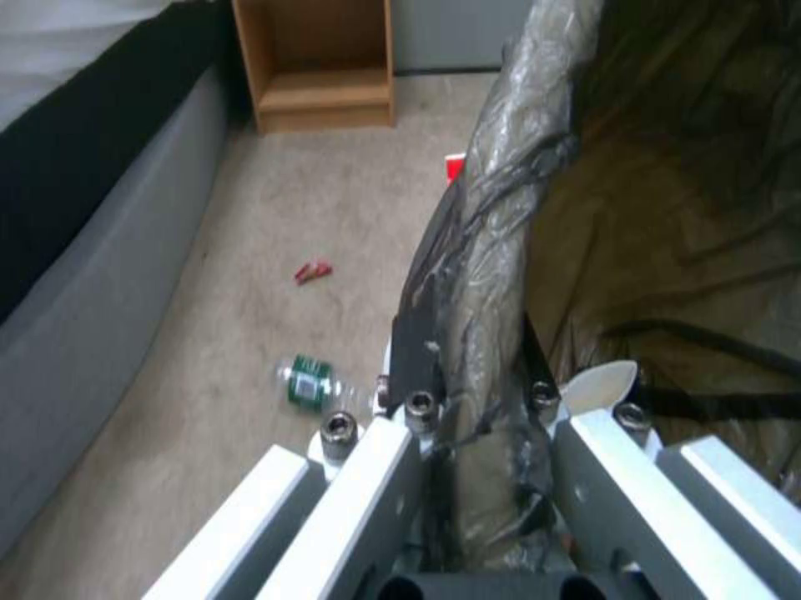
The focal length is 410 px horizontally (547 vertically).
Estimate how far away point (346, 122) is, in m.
1.191
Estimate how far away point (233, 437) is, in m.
0.608
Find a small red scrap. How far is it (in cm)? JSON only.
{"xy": [315, 269], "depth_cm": 82.4}
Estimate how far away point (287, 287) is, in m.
0.807
